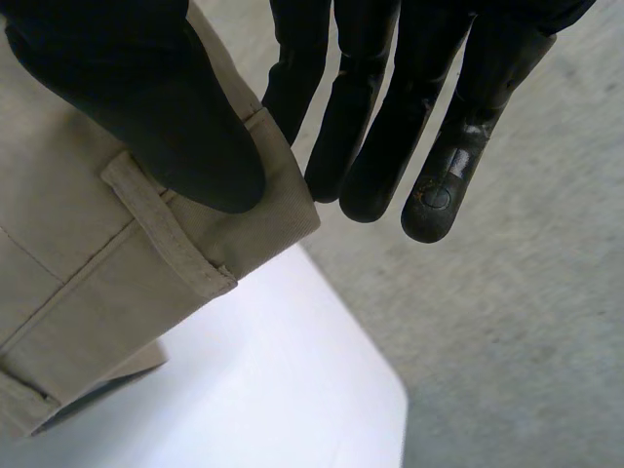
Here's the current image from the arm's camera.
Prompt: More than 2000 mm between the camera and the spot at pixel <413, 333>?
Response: no

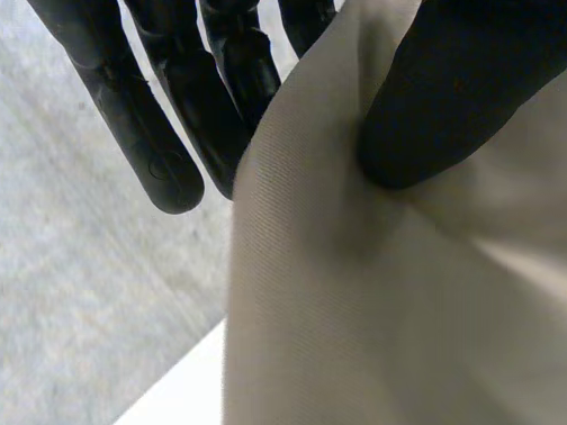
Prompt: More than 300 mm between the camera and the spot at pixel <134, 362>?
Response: yes

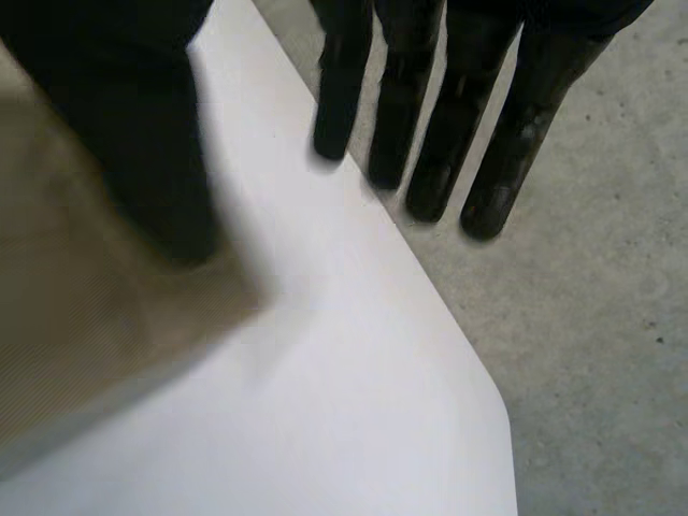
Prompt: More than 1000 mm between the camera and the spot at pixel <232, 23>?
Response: no

